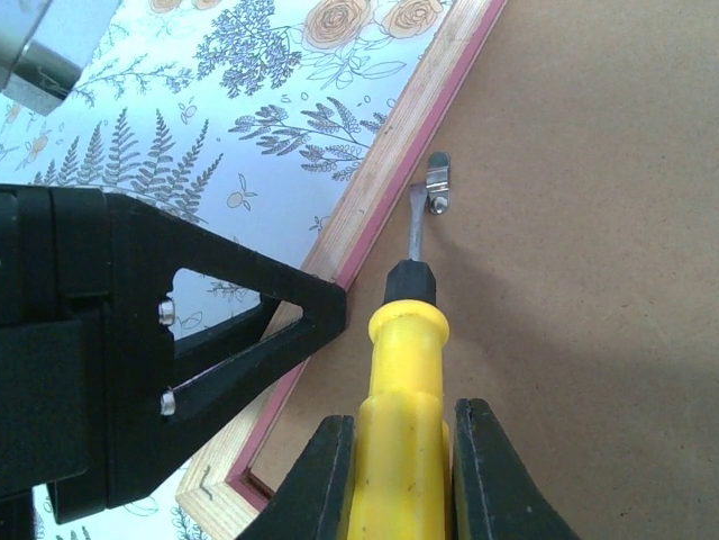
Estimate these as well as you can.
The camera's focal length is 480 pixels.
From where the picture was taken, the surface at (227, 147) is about 23 cm away.
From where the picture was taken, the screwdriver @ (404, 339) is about 11 cm away.
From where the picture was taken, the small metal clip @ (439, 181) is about 16 cm away.
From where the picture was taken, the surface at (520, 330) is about 14 cm away.
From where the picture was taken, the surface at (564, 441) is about 12 cm away.
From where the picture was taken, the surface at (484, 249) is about 15 cm away.
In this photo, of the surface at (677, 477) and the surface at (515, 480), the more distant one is the surface at (677, 477).
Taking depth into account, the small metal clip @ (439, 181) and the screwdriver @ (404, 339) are 8 cm apart.
